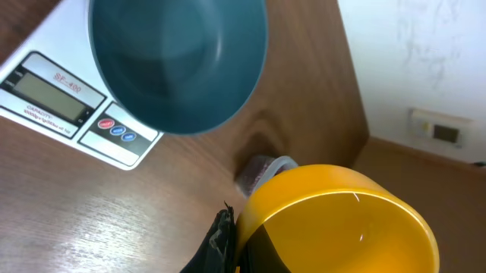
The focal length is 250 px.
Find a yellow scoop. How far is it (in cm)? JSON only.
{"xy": [343, 228], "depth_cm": 10.3}
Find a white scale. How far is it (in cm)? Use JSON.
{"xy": [56, 98], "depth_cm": 22.4}
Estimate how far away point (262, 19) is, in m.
0.252
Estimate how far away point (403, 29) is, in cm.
47.9
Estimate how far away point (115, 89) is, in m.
0.192
